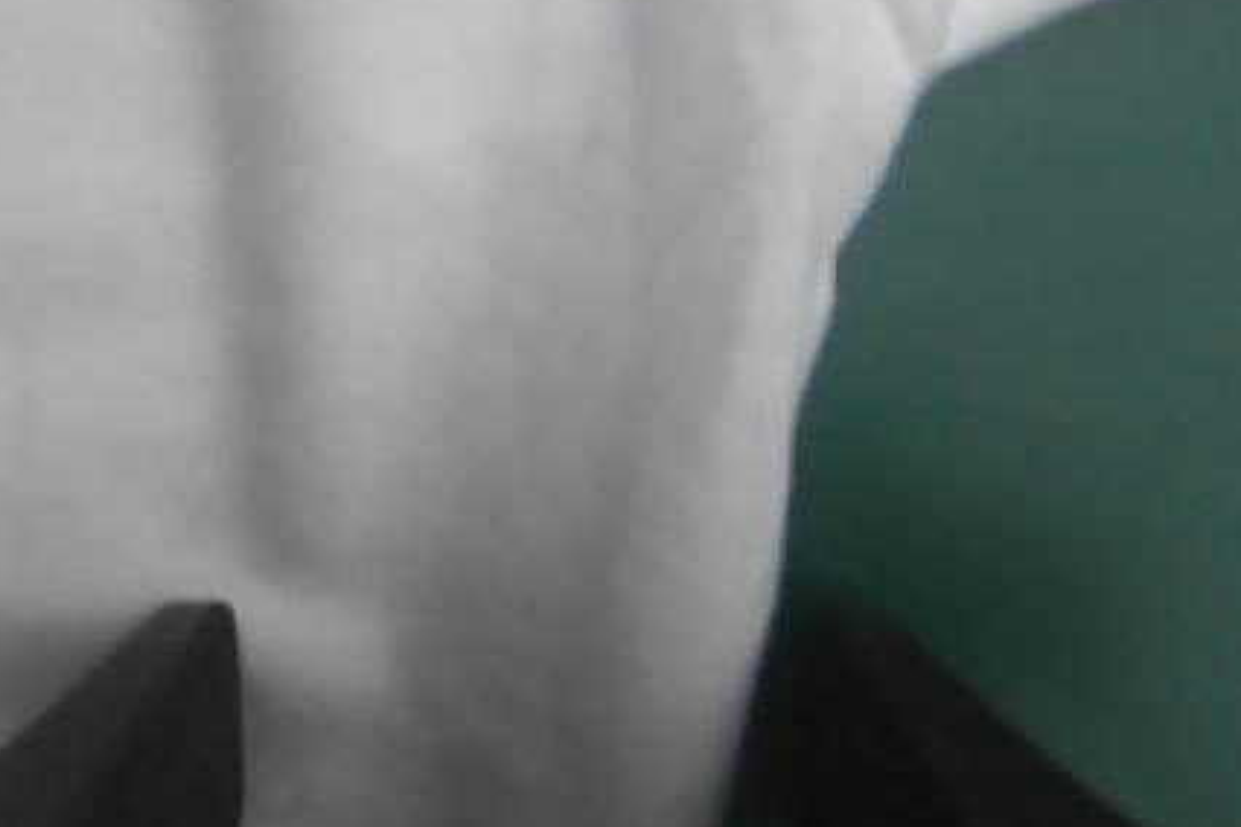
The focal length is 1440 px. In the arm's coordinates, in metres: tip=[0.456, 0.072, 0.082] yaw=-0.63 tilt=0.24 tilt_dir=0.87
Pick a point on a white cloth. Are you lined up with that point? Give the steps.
White cloth: at (263, 152)
Spot straight below the gripper: (525, 708)
Offset right in the image ≈ -0.023 m
Offset up in the image ≈ 0.047 m
Image right, in the arm's axes = (cos(yaw), sin(yaw)) = (cos(-0.63), sin(-0.63)) = (0.808, -0.589)
Image up, in the arm's axes = (-sin(yaw), cos(yaw)) = (0.589, 0.808)
Move = offset right * image right + offset up * image up = -0.023 * (0.808, -0.589) + 0.047 * (0.589, 0.808) = (0.009, 0.052) m
Target = tip + move = (0.456, 0.072) + (0.009, 0.052) = (0.465, 0.124) m
Length of the move = sqrt(0.009^2 + 0.052^2) = 0.053 m
Lined up (within 0.02 m)? 0.053 >= 0.02, so no
